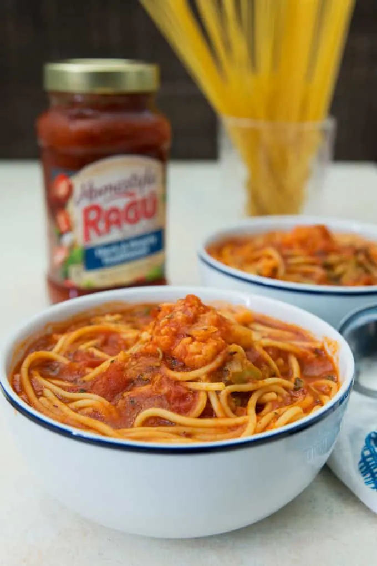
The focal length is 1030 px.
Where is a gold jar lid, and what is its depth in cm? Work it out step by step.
Position in the image: (101, 76)
Edges: (44, 76), (157, 77)
Span in the image = √((157 - 44)² + (77 - 76)²) = 113 px
Actual span ≈ 7.7 cm
Distance from the camera = focal length · actual span / span in the image = 1030 · 7.7 / 113 = 70.2 cm
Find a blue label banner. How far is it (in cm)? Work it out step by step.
Position in the image: (123, 251)
Edges: (85, 261), (163, 239)
Span in the image = √((163 - 85)² + (261 - 239)²) = 81 px
Actual span ≈ 5.8 cm
Distance from the camera = focal length · actual span / span in the image = 1030 · 5.8 / 81 = 73.8 cm
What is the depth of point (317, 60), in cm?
87.0
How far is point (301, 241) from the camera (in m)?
0.742
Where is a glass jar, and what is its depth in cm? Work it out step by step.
Position in the image: (103, 175)
Edges: (103, 59), (105, 288)
Span in the image = √((105 - 103)² + (288 - 59)²) = 229 px
Actual span ≈ 16.0 cm
Distance from the camera = focal length · actual span / span in the image = 1030 · 16.0 / 229 = 72.0 cm
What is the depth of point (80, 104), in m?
0.713
